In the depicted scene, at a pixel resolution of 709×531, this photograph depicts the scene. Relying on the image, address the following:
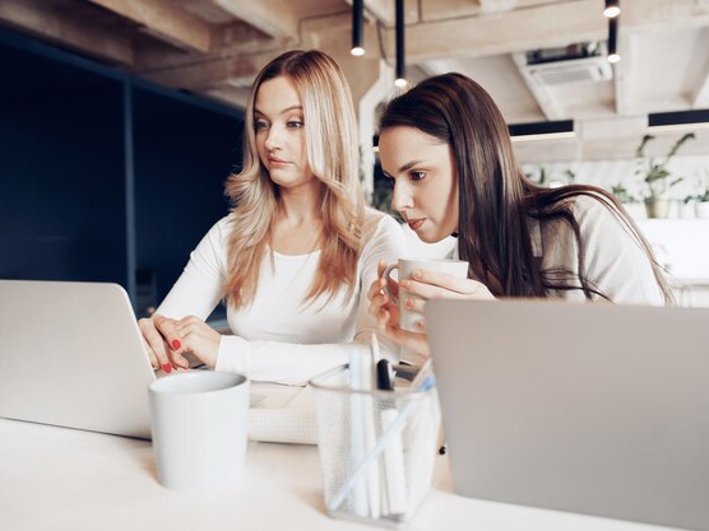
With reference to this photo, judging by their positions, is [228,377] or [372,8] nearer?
[228,377]

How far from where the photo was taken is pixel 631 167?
1032 cm

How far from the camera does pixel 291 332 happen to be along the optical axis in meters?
1.52

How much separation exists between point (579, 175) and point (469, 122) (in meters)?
10.3

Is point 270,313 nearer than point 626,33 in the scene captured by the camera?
Yes

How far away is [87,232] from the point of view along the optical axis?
4313 millimetres

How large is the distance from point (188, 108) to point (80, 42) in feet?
3.23

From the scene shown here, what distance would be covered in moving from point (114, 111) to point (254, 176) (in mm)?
2883

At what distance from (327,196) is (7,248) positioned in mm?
4230

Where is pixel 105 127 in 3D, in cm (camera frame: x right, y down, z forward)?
(-178, -98, 414)

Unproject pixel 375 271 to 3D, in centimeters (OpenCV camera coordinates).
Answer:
(5, 2, 145)

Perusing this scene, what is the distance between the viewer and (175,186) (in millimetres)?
5988

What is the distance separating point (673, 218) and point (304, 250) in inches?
176

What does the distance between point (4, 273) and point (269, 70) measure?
4130 millimetres

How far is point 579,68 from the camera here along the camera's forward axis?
517 centimetres

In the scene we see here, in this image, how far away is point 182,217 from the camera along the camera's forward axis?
240 inches

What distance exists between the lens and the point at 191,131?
5811 millimetres

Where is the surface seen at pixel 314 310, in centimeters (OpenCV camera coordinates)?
(-11, 12, 152)

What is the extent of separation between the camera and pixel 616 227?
1.19 m

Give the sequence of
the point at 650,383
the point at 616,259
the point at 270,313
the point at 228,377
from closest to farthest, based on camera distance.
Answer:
the point at 650,383
the point at 228,377
the point at 616,259
the point at 270,313

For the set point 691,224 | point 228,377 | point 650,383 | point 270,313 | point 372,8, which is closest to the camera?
point 650,383

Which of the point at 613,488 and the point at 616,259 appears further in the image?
the point at 616,259

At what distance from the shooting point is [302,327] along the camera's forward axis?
152 cm
